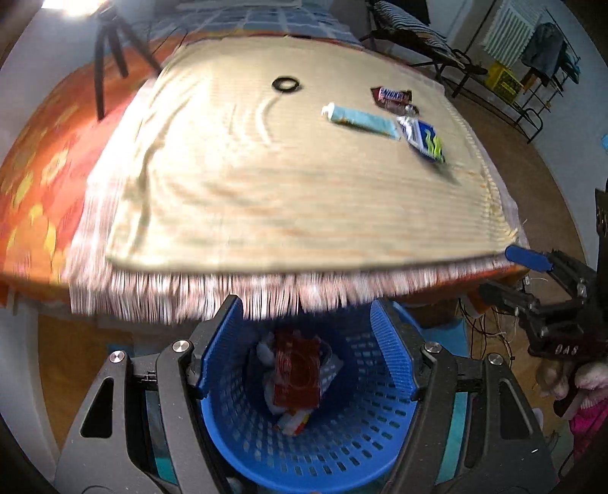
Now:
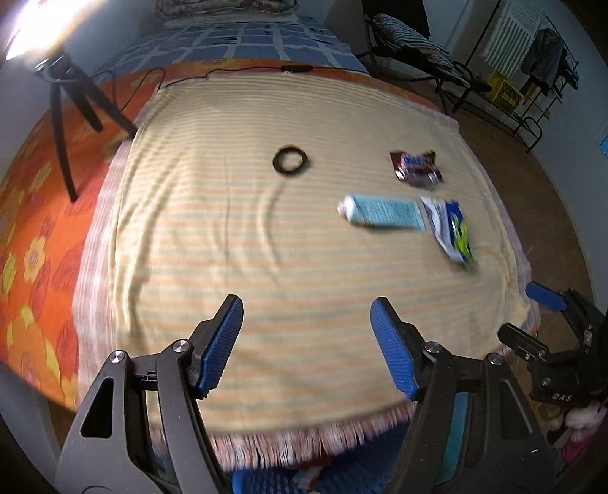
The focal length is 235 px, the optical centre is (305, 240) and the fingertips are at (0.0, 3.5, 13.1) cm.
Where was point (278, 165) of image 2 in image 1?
[276, 86]
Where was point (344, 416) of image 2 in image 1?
[323, 264]
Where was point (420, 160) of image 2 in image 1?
[397, 94]
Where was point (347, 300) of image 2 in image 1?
[328, 166]
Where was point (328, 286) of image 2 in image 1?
[311, 155]
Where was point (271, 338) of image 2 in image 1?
[258, 185]
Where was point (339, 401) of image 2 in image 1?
[318, 248]
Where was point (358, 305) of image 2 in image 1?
[337, 171]
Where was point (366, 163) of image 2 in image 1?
[350, 93]
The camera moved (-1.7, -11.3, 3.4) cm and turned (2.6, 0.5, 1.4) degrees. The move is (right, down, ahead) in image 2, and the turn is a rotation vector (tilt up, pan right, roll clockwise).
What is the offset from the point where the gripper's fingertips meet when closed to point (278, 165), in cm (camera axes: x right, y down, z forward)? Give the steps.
Same point in image 1: (276, 86)
Lens distortion: too large to triangulate
Depth ~ 23.5 cm
Right of the camera ~ -2.7 cm
Down from the camera ~ -7.8 cm
From the fingertips = (right, down, depth) - fingertips = (-2.7, -7.8, 23.5) - (0.0, 3.5, 13.1) = (-2.7, -11.3, 10.4) cm
Would closing now pinch that exact spot? no
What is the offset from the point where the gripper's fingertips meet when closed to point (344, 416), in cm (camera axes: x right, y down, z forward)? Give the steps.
Same point in image 1: (323, 264)
Lens distortion: too large to triangulate
Depth ~ 14.7 cm
Right of the camera ~ 3.1 cm
Down from the camera ~ 14.1 cm
From the fingertips = (right, down, depth) - fingertips = (3.1, 14.1, 14.7) - (0.0, 3.5, 13.1) = (3.1, 10.6, 1.6) cm
Would closing now pinch that exact spot? no
